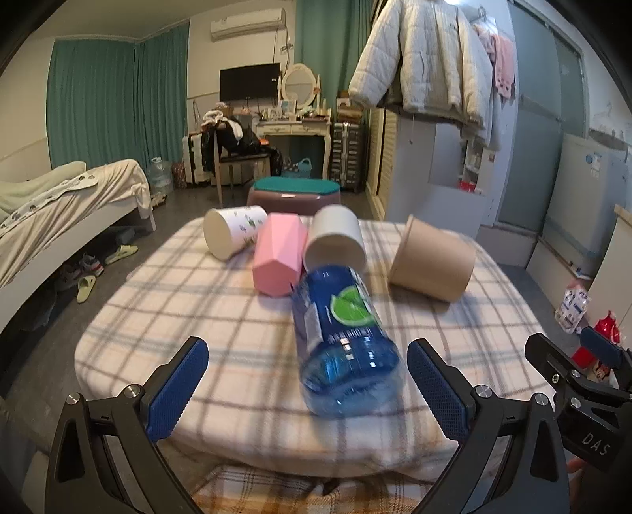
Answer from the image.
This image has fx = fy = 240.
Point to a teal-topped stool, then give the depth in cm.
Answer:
294,194, 76 cm
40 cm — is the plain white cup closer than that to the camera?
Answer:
Yes
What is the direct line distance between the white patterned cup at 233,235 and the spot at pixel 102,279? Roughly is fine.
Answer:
139 cm
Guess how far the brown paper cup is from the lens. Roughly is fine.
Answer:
23 cm
